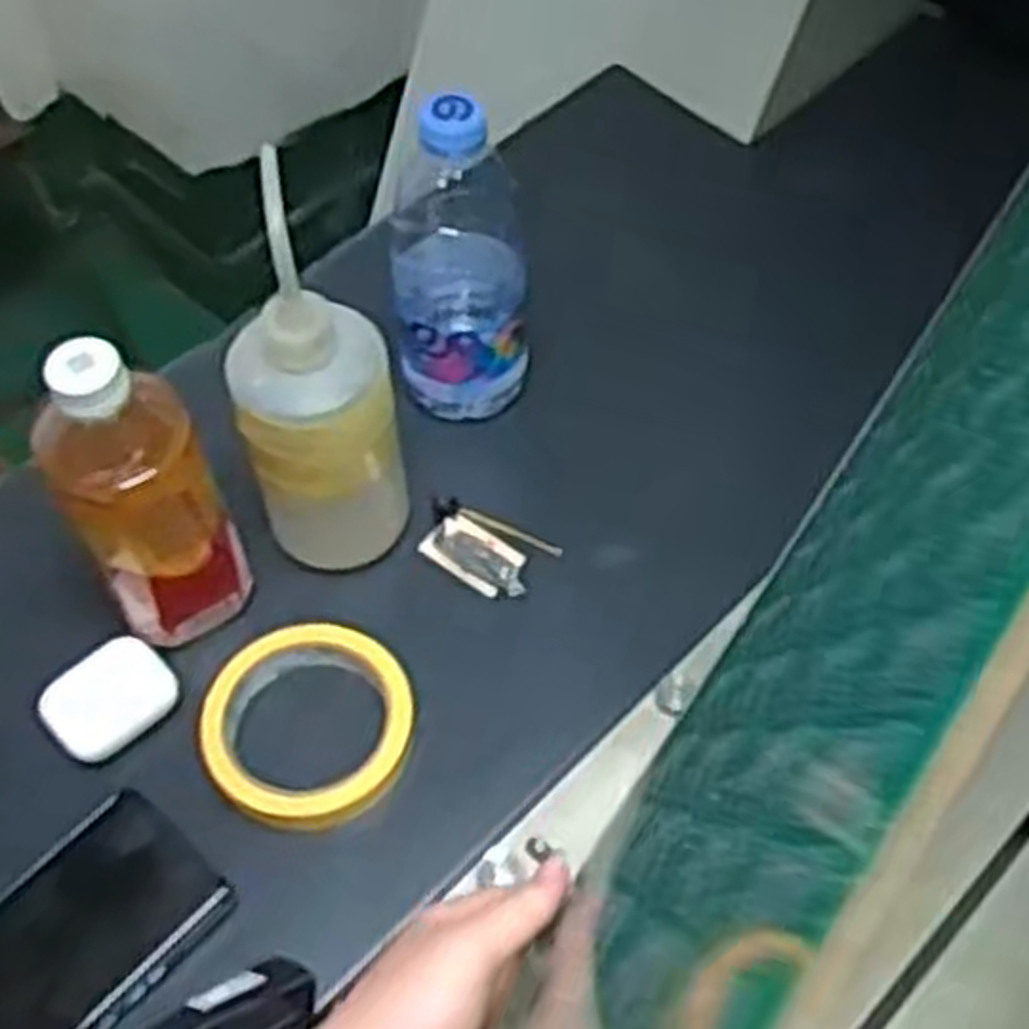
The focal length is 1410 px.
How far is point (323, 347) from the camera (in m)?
0.622
